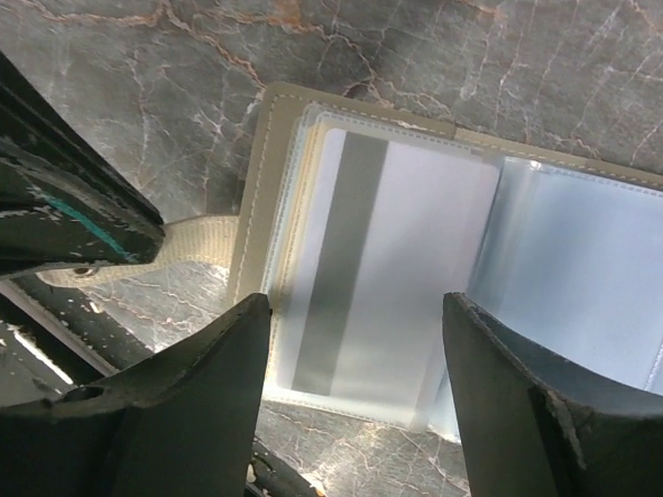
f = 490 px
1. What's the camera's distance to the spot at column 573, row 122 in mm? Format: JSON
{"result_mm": 145}
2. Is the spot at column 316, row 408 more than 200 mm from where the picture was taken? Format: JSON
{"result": false}
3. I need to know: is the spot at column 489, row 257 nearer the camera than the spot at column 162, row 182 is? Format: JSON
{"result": true}
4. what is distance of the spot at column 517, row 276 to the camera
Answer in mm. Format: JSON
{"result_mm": 148}
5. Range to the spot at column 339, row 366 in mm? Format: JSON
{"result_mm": 159}
